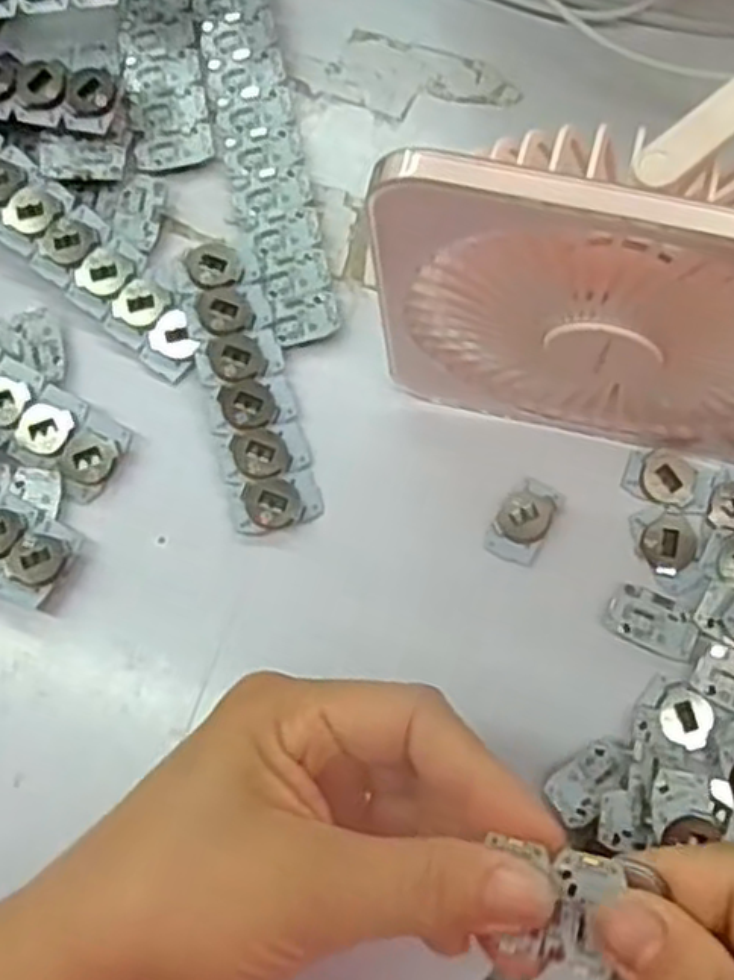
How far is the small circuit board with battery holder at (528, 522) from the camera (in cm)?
34.3
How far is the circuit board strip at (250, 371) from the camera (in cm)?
35.2
